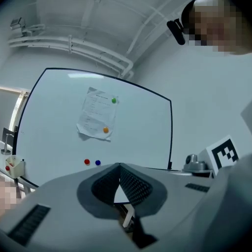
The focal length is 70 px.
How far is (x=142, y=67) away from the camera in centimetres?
161.8

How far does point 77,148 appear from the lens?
34.6 cm

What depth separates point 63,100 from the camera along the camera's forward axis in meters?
0.353

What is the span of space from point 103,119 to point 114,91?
0.218m

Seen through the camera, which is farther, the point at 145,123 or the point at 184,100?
the point at 184,100

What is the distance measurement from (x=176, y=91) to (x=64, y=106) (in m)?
1.172

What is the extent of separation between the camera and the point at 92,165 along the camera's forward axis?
0.358 m

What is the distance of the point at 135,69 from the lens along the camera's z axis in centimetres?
189.1

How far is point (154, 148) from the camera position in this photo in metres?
0.512

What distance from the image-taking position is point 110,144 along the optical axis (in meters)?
0.415

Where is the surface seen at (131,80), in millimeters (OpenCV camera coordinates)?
(168, -1210, 1783)

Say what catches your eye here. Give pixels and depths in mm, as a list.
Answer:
- round green magnet (114,101): 463 mm

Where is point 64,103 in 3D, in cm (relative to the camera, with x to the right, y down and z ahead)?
(-36.7, -13.5, 35.3)

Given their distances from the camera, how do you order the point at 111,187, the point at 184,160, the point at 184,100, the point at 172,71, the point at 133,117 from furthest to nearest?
the point at 172,71 > the point at 184,100 > the point at 184,160 > the point at 133,117 > the point at 111,187

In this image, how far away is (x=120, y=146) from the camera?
433 mm

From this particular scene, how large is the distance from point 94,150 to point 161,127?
508 millimetres

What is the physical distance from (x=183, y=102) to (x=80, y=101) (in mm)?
1006
